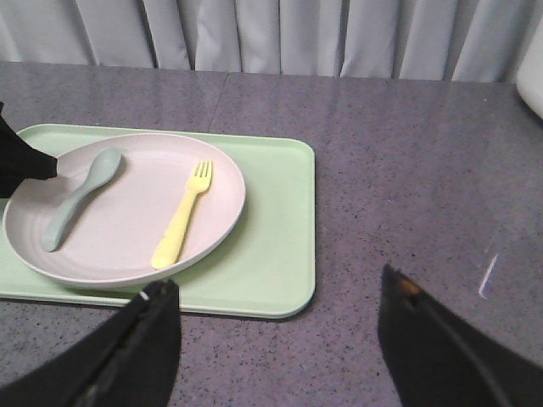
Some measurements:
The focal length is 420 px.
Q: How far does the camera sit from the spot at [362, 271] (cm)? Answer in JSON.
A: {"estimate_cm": 38.2}
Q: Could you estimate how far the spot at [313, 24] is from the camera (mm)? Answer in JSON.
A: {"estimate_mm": 682}
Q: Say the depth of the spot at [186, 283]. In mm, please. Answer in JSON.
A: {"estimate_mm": 366}
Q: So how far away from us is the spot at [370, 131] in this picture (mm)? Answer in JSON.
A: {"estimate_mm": 582}
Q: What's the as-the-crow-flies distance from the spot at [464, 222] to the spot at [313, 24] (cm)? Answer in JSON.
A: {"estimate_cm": 41.3}
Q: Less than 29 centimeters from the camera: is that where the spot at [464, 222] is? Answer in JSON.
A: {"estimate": false}
